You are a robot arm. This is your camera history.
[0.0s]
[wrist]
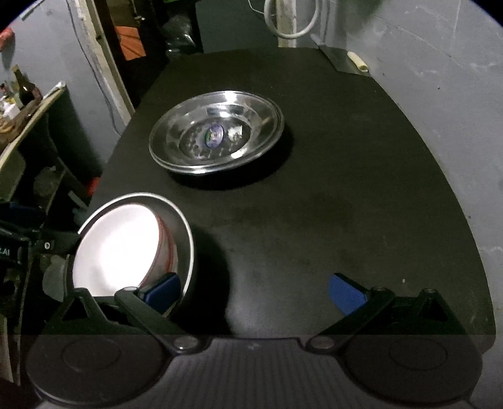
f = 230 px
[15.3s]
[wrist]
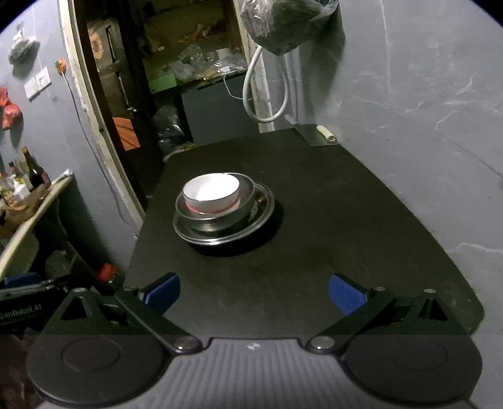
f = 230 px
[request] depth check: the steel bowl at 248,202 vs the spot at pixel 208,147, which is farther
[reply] spot at pixel 208,147
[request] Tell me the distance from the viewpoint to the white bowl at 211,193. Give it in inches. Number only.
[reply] 13.2
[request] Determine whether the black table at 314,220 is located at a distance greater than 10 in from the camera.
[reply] yes
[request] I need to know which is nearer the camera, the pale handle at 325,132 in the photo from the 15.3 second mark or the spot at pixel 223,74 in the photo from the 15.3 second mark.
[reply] pale handle at 325,132 in the photo from the 15.3 second mark
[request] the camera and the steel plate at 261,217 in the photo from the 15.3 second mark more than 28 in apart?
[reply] no
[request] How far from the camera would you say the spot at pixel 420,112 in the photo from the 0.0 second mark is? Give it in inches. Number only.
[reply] 10.6
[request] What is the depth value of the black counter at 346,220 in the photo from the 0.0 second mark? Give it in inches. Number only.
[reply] 8.8
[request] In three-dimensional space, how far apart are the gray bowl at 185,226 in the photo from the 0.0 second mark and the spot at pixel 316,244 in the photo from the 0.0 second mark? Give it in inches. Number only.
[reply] 4.7
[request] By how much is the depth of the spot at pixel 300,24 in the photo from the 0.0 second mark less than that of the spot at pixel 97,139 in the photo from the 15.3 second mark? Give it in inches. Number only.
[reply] 8.6
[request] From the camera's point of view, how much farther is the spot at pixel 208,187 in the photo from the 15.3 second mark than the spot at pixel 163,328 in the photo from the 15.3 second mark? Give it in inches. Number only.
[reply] 11.3
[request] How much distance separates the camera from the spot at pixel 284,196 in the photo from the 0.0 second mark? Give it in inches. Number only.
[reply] 9.6
